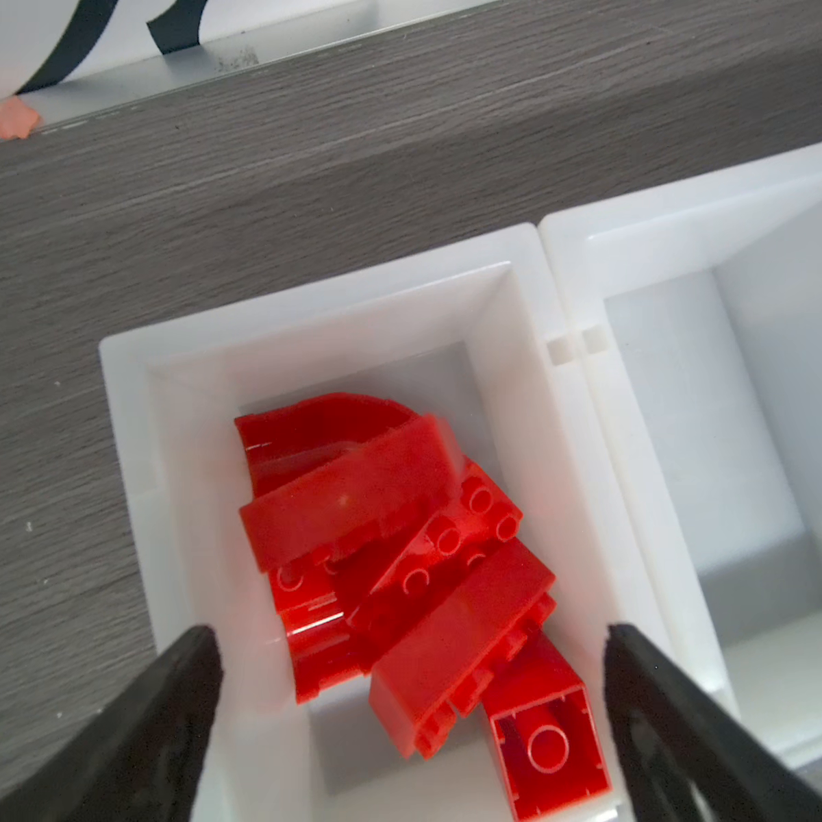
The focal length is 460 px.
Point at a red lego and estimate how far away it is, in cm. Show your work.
Location: (538, 709)
Edge pixels: (492, 739), (589, 710)
Size in the image = √((589 - 492)² + (739 - 710)²) = 101 px
Real size ≈ 3.1 cm
Distance from the camera = focal length × real size / size in the image = 460 × 3.1 / 101 = 14.1 cm
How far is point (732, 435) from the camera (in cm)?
20.1
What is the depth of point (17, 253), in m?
0.201
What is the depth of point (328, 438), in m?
0.175
